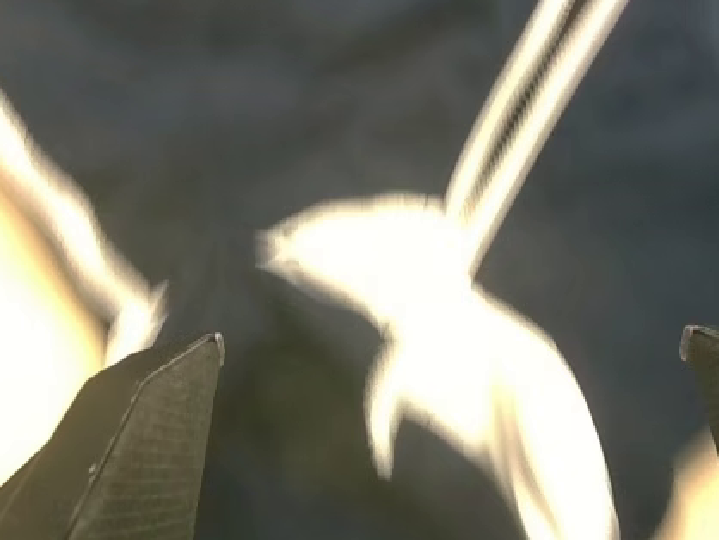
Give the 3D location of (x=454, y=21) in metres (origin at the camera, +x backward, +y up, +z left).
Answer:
(-0.253, 0.091, -0.035)

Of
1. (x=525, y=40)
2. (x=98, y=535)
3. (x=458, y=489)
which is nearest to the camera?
(x=98, y=535)

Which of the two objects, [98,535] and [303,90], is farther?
[303,90]

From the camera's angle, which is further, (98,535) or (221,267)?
(221,267)

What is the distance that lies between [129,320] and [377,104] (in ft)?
0.353

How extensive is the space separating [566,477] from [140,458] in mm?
144

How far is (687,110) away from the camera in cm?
24.5

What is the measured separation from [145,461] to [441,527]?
123 mm

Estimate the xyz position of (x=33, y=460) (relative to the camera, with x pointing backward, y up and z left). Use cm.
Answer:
(-6.7, -1.9, 3.2)

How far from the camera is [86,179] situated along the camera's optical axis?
0.215m

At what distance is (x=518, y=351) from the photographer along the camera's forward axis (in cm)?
19.9

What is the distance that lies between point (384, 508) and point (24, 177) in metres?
0.150

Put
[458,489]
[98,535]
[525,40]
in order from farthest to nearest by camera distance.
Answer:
1. [525,40]
2. [458,489]
3. [98,535]

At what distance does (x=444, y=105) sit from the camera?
237 millimetres

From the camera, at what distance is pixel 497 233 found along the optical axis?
0.219 m

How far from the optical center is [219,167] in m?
0.216

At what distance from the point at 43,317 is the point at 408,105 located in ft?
0.437

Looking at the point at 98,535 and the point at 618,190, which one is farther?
the point at 618,190

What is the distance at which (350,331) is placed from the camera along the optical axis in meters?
0.191

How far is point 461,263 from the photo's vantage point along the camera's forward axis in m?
0.212

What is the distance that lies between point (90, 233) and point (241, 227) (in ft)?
0.154

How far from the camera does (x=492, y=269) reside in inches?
8.40

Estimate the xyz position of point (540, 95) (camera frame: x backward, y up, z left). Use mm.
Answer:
(-242, 62, -64)
